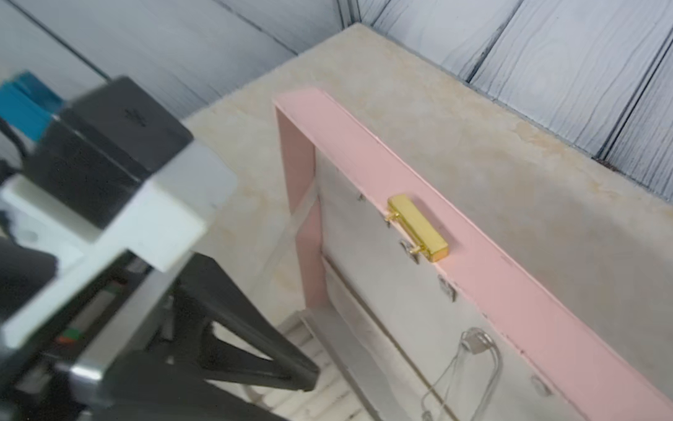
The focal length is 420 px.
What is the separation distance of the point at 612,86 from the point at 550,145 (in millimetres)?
93

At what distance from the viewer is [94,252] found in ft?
0.514

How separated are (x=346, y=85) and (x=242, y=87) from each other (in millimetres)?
161

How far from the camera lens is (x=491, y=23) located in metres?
0.505

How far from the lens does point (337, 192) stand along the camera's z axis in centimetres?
25.2

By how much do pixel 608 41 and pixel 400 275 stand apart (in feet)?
1.159

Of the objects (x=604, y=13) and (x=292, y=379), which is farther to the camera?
(x=604, y=13)

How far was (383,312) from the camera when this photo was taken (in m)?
0.271

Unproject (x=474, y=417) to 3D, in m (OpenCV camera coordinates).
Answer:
(0.079, 0.110, 0.219)

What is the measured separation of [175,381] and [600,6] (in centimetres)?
46.6

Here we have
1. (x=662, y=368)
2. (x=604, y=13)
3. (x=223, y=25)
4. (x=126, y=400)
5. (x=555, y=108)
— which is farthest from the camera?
(x=223, y=25)

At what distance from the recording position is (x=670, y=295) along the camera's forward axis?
329 millimetres

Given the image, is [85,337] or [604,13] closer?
[85,337]

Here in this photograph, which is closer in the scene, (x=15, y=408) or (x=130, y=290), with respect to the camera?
(x=15, y=408)

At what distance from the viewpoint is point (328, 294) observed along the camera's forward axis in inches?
14.11

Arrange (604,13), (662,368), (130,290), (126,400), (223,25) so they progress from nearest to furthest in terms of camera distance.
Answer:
1. (126,400)
2. (130,290)
3. (662,368)
4. (604,13)
5. (223,25)

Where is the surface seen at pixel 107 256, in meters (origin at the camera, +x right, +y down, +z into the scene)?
(-0.072, 0.015, 0.156)

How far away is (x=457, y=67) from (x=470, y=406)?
1.590 ft

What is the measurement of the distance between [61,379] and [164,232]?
6.6 cm

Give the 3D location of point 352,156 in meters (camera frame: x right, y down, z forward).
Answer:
(0.009, -0.022, 0.191)

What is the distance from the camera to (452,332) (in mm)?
201

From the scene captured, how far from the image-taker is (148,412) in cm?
16.6

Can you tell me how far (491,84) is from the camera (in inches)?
21.55
